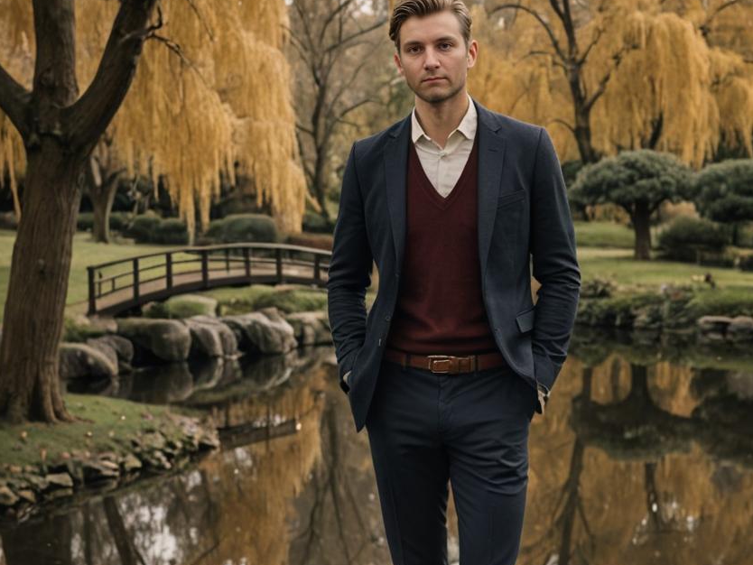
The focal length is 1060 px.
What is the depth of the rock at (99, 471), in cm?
847.7
